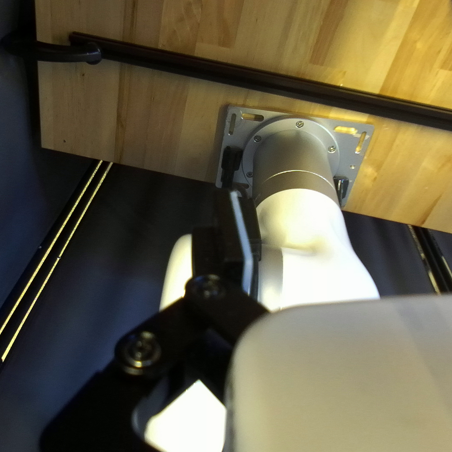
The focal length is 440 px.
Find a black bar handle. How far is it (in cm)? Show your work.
Pixel: (21, 46)
Edges: (0, 42), (101, 56)
Apparent size = sqrt((101 - 0)^2 + (56 - 42)^2) = 102 px
Actual size: about 12.5 cm
Distance = focal length * actual size / apparent size = 440 * 12.5 / 102 = 53.9 cm
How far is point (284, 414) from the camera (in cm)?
6.2
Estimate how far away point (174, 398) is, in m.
0.102
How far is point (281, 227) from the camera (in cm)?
41.7
